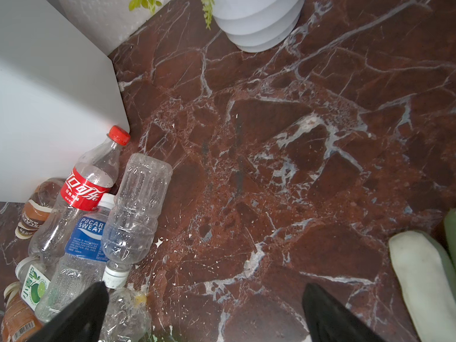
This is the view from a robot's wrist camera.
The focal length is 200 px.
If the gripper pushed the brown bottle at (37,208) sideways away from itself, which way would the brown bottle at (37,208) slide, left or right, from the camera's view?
left
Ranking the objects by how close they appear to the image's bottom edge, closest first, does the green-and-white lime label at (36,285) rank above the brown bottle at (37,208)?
yes
